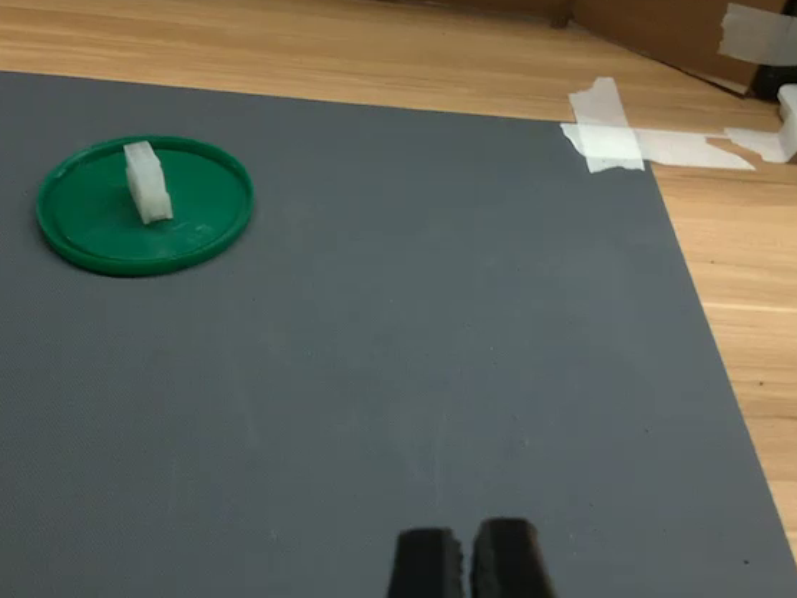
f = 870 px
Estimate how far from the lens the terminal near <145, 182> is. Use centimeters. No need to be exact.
36 centimeters
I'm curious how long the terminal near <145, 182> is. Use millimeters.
35 millimeters
